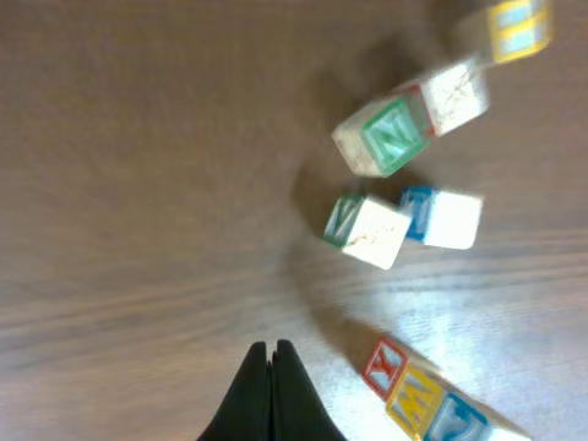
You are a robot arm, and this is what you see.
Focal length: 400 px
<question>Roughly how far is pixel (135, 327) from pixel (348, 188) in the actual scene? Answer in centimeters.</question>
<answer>~14.2cm</answer>
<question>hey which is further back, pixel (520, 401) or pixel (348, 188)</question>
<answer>pixel (520, 401)</answer>
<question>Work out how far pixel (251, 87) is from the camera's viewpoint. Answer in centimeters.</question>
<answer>~21.0cm</answer>
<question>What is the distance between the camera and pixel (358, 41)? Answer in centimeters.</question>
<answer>~22.7cm</answer>
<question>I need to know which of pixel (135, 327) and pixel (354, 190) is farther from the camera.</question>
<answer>pixel (354, 190)</answer>
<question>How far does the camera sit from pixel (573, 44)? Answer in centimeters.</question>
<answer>~28.3cm</answer>
